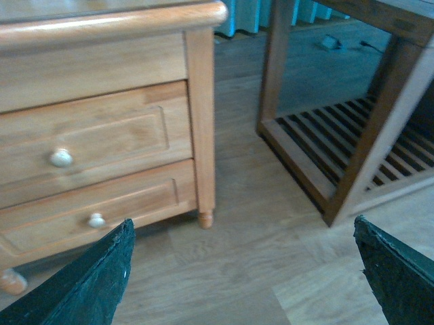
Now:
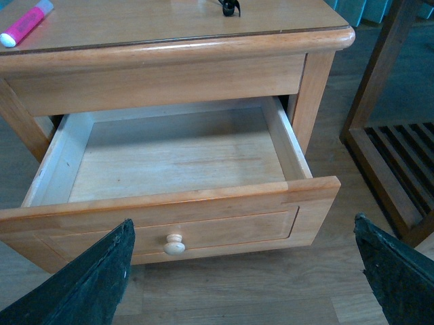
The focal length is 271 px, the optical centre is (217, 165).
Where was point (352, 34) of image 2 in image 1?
[223, 7]
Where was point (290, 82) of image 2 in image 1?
[175, 66]
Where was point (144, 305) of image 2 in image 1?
out of view
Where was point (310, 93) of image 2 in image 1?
[200, 76]
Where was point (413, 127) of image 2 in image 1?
[316, 112]
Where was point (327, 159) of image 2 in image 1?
[247, 153]
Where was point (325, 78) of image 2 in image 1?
[209, 59]
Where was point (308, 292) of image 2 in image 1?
[248, 288]
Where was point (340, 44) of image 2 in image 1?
[213, 18]
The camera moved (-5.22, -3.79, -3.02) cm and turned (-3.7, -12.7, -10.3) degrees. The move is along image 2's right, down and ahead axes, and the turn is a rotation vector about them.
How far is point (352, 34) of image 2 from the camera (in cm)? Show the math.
In image 1: (223, 7)
Lens distortion: small
Corrected for the turn = (223, 7) rotated by (3.7, 12.7, 10.3) degrees = (319, -15)
Disparity in y = -15 - 34 = -49 px
Pixels from centre = -15 - 165 = -180 px
Depth = (focal length * move down - pixels from centre * move ahead) / disparity = (271 * (-3.79) - (-180) * (-3.02)) / (-49) = (-1027.09 - 543.6) / (-49) = -1570.69 / (-49) = 32.1 cm
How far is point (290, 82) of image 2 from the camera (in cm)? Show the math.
In image 1: (175, 66)
Lens distortion: small
Corrected for the turn = (175, 66) rotated by (3.7, 12.7, 10.3) degrees = (255, 45)
Disparity in y = 45 - 82 = -37 px
Pixels from centre = 45 - 165 = -120 px
Depth = (focal length * move down - pixels from centre * move ahead) / disparity = (271 * (-3.79) - (-120) * (-3.02)) / (-37) = (-1027.09 - 362.4) / (-37) = -1389.49 / (-37) = 37.6 cm
